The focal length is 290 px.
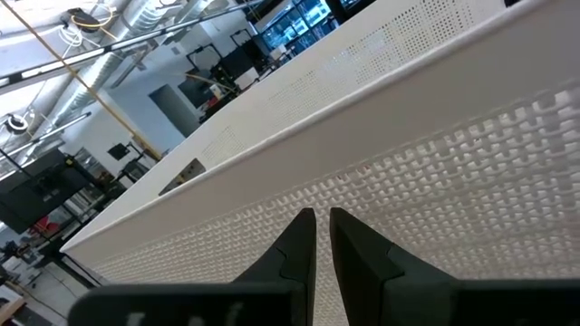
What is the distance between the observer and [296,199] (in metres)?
0.118

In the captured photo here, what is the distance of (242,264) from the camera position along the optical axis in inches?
6.07

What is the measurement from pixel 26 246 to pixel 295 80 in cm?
308.2

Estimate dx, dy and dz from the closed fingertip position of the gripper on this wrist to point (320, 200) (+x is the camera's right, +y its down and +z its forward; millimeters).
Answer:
(1, -5, 6)

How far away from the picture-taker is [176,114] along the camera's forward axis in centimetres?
536.0

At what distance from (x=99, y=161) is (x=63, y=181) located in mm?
2923

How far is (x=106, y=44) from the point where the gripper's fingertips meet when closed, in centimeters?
523.5

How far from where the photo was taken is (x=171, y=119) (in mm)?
5375

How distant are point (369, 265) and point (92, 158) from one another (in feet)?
19.171

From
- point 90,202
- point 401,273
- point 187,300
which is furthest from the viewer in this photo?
point 90,202

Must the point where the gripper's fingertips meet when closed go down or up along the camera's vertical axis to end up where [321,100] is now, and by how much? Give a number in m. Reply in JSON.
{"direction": "up", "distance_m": 0.109}

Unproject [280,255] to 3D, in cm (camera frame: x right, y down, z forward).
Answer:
(-0.3, 2.1, 6.9)

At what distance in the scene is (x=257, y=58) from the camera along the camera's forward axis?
5.093 meters

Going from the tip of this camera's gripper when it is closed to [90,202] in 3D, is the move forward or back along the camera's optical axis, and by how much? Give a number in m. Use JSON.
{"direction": "forward", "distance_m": 2.503}

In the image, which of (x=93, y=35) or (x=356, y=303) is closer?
(x=356, y=303)

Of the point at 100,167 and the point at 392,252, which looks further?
the point at 100,167

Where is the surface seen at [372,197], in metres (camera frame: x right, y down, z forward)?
(0.030, 0.012, 0.109)

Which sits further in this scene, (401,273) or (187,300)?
(401,273)

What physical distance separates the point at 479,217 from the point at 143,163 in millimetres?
5450

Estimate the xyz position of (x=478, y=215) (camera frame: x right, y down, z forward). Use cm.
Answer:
(6.4, 1.7, 10.0)

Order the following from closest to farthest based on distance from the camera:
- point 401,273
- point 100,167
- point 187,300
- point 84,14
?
point 187,300 < point 401,273 < point 84,14 < point 100,167

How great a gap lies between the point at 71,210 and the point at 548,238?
3.159 m

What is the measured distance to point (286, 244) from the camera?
0.248ft

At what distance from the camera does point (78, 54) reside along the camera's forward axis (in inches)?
156.52

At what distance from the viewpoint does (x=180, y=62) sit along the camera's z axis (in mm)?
5285

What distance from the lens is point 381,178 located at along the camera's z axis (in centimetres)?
10.4

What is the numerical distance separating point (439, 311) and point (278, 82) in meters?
0.397
